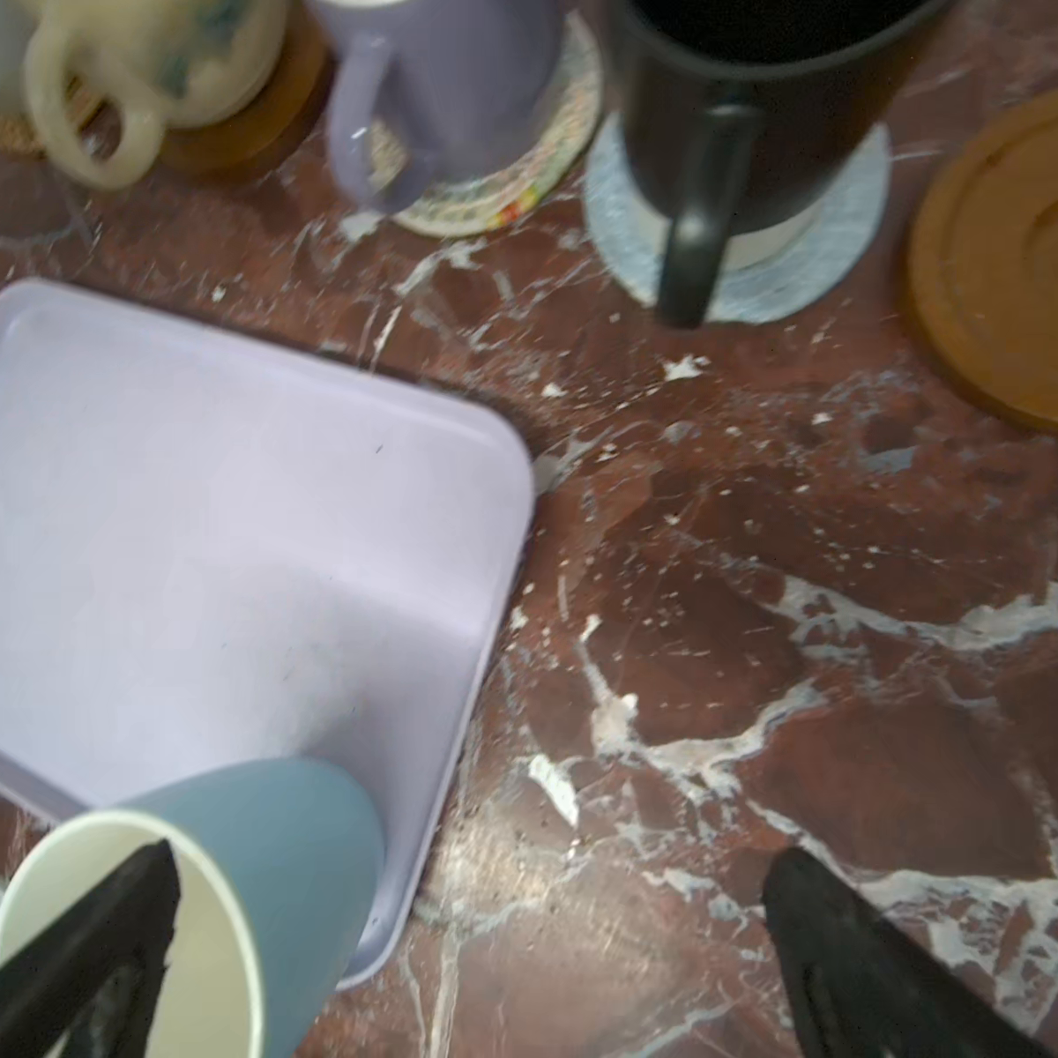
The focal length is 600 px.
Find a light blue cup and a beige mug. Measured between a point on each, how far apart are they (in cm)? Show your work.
Light blue cup: pixel (275, 831), depth: about 17.2 cm
Beige mug: pixel (181, 60), depth: about 23.5 cm
Offset across the image: about 26.2 cm
Depth offset = 23.5 - 17.2 = 6.3 cm
Total distance = sqrt(offset across the image^2 + depth offset^2) = sqrt(26.2^2 + 6.3^2) = 26.9 cm
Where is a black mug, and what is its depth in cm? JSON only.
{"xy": [757, 85], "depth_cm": 13.0}
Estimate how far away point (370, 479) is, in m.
0.257
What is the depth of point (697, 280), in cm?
15.3
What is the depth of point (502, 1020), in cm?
22.5
